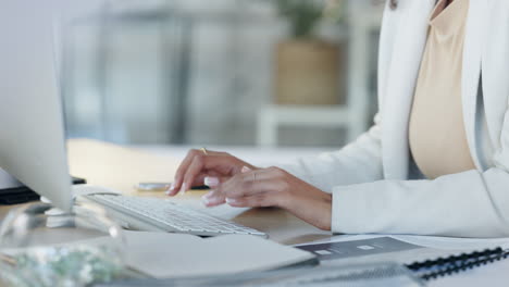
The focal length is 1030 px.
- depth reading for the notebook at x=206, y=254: 107 cm
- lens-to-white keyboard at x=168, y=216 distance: 129 cm
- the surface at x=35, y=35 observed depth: 107 cm
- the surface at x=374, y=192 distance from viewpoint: 131 cm
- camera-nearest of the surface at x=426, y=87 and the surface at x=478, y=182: The surface at x=478, y=182
